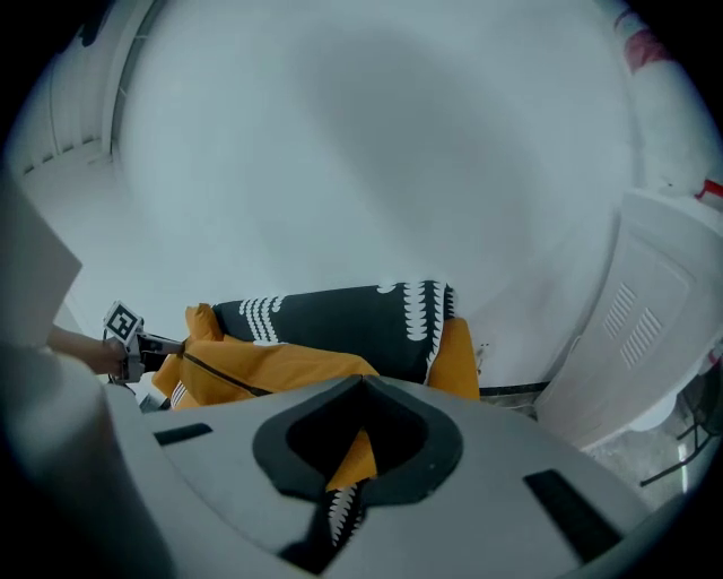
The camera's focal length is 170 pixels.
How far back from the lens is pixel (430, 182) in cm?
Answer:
27.5
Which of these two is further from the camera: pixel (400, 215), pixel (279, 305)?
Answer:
pixel (279, 305)
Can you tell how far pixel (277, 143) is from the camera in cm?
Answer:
29.8
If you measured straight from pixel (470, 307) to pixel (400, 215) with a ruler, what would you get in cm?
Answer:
28.8
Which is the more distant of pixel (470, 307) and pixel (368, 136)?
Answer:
pixel (470, 307)
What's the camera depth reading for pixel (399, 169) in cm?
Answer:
27.8
